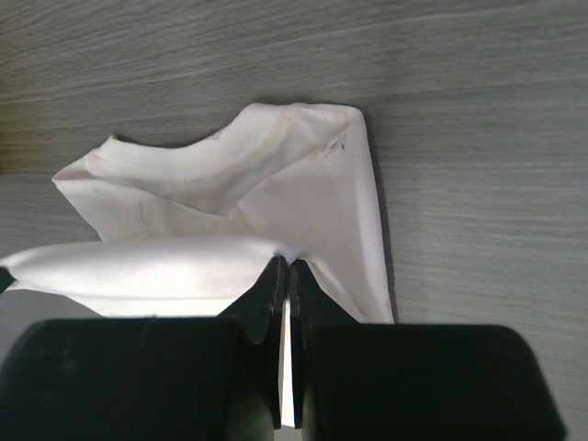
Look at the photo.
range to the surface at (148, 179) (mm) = 269
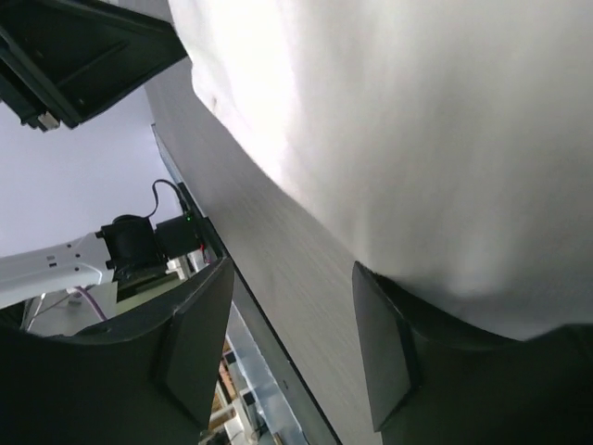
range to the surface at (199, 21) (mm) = 176
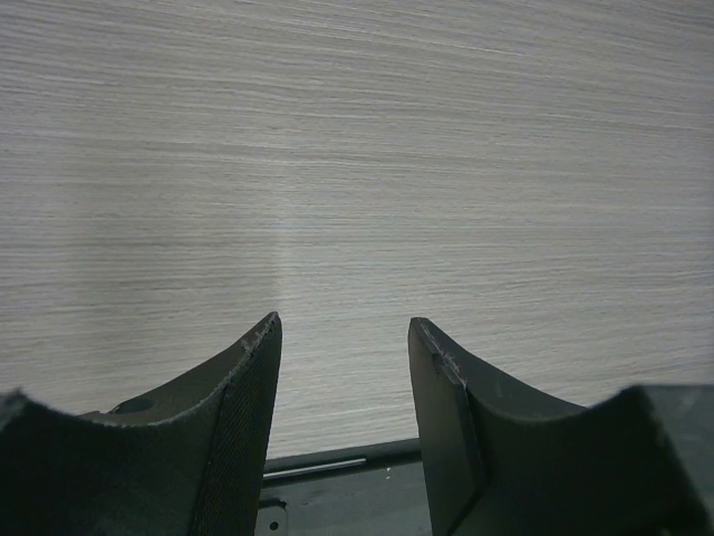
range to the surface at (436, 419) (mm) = 101
